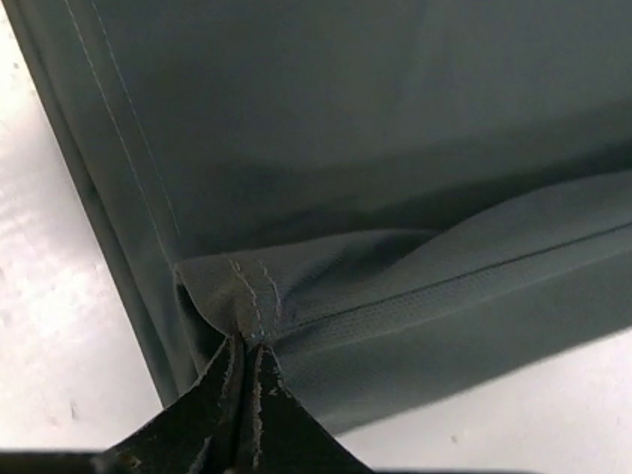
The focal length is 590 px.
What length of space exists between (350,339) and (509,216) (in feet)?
0.24

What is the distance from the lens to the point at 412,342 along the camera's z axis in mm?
209

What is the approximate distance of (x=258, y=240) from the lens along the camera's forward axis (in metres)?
0.20

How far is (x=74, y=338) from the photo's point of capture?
189 millimetres

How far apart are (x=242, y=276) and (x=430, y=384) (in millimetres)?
95

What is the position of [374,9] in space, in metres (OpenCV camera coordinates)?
(0.018, -0.069, 0.187)

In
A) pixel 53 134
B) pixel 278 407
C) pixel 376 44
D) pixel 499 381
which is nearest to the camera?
pixel 278 407

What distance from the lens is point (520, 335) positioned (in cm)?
23.1

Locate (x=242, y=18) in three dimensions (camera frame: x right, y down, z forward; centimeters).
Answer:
(-2.2, -6.3, 17.4)

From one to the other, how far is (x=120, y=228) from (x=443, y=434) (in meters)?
0.17

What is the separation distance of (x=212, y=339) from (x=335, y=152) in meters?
0.07

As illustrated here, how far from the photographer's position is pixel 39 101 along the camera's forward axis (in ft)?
0.54

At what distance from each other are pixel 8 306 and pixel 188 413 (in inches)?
4.57

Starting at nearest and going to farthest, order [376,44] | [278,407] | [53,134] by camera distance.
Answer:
1. [278,407]
2. [53,134]
3. [376,44]

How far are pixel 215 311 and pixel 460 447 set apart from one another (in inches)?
6.24

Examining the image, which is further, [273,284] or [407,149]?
[407,149]

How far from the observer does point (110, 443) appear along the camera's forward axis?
0.21 metres

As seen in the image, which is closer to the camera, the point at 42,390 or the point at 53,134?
the point at 53,134

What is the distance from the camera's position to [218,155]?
0.18m

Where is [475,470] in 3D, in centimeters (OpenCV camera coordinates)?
(7.8, 11.4, 28.4)

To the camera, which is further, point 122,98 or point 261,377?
point 122,98

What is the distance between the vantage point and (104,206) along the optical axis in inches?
6.97

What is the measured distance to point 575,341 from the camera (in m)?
0.25
